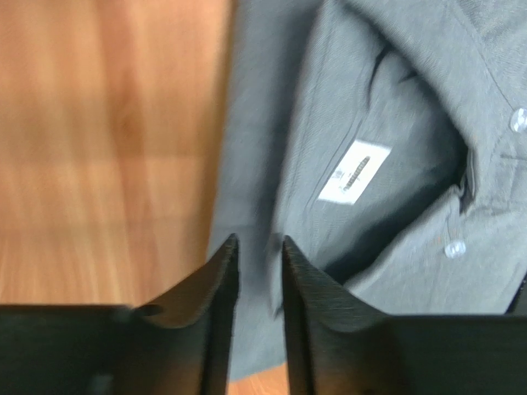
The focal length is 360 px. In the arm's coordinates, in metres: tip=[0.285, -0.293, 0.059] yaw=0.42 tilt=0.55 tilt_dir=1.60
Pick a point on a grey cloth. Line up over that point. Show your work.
Grey cloth: pixel (419, 72)
Where the gripper would land: (247, 218)
Gap right in the picture ≈ 0.072 m
Gap up in the picture ≈ 0.069 m
Picture right, in the arm's axes = (cos(yaw), sin(yaw)) = (cos(0.42), sin(0.42)) = (0.913, 0.408)
Picture up, in the arm's axes = (-sin(yaw), cos(yaw)) = (-0.408, 0.913)
Move = gap right × picture right + gap up × picture up = 0.072 × (0.913, 0.408) + 0.069 × (-0.408, 0.913) = (0.038, 0.092) m
Target = tip + move = (0.285, -0.293) + (0.038, 0.092) = (0.323, -0.201) m
Length of the move = √(0.038² + 0.092²) = 0.100 m
Already lined up (within 0.02 m)? 0.100 ≥ 0.02, so no
